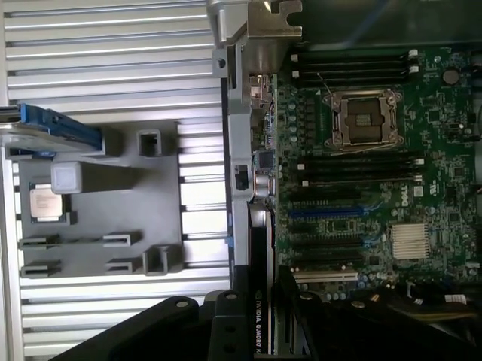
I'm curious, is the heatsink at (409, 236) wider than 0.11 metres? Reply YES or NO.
NO

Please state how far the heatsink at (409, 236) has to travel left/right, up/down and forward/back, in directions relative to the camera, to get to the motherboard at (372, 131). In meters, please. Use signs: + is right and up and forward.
[-0.047, 0.133, 0.000]

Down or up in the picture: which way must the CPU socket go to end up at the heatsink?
down

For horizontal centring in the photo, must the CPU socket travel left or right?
left

